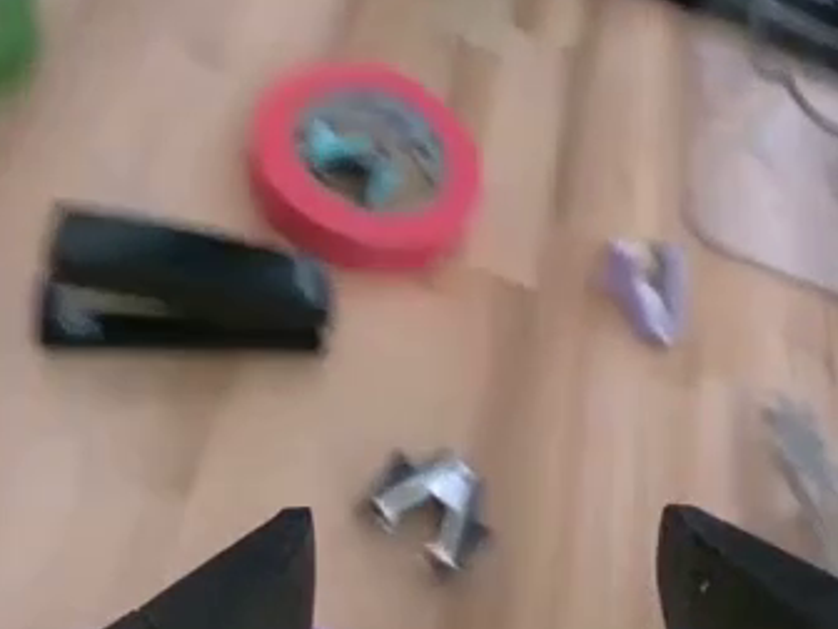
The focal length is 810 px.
[request] If this photo were flipped left to right, which half would the stapler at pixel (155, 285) appear in, left or right?
[reply] right
[request] When the stapler is dragged toward the photo's centre, which side of it trails, left or right?
[reply] left
